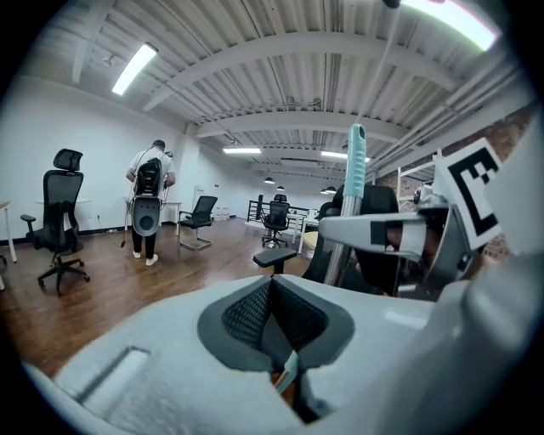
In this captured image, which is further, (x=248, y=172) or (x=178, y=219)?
(x=248, y=172)

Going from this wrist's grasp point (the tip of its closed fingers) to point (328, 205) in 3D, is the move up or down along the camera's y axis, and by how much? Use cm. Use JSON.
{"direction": "up", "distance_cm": 11.6}

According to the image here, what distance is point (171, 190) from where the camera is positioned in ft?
8.96

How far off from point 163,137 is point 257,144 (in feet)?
9.52

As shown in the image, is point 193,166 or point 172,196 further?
point 193,166

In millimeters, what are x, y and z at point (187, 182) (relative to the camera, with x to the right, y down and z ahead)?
(-2338, -925, 3144)

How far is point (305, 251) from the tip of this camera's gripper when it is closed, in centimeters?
301.8

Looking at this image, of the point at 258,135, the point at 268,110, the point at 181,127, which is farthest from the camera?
the point at 258,135

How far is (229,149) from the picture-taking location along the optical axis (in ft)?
11.29

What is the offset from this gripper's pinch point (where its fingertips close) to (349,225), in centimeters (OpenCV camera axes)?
(6.8, -4.4, 0.3)

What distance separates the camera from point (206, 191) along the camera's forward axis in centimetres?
414.7

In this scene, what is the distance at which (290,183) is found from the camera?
5.34 meters

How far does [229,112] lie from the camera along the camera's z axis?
96.96 inches

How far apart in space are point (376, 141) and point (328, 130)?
1504 mm

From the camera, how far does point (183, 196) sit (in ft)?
10.21

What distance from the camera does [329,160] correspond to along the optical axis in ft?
13.03

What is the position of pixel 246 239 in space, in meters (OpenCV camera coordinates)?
(-0.628, 0.607, 3.206)

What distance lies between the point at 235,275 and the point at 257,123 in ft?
9.69

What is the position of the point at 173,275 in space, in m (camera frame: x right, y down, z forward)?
(-1.170, 0.724, 1.236)

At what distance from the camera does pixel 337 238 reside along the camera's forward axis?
0.404 ft

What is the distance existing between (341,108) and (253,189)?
4.94 metres

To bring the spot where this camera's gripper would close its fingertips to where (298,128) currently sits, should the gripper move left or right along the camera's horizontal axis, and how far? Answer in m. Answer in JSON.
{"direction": "right", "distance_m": 0.556}

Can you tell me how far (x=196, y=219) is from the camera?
2.05 metres

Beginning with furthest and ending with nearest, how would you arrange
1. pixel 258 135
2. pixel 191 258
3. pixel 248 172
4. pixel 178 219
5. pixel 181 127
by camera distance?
pixel 248 172 → pixel 258 135 → pixel 181 127 → pixel 178 219 → pixel 191 258

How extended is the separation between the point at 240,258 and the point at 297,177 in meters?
4.24

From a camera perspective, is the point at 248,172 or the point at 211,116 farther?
the point at 248,172

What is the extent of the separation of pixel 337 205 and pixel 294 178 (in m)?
4.86
